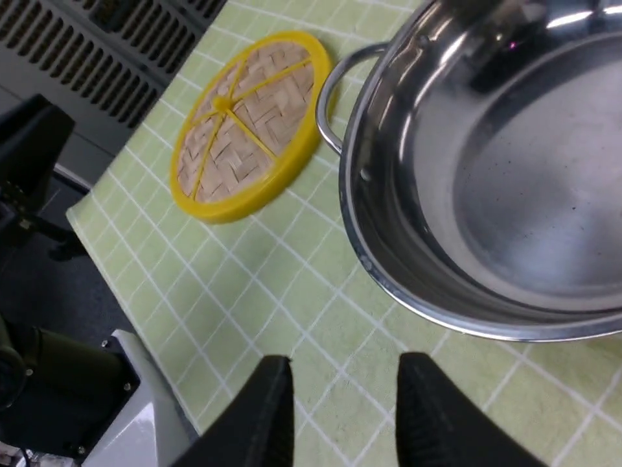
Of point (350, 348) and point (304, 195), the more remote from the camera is point (304, 195).
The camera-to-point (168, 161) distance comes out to 730 mm.
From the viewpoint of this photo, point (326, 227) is 490 mm away.
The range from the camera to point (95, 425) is 494 mm.
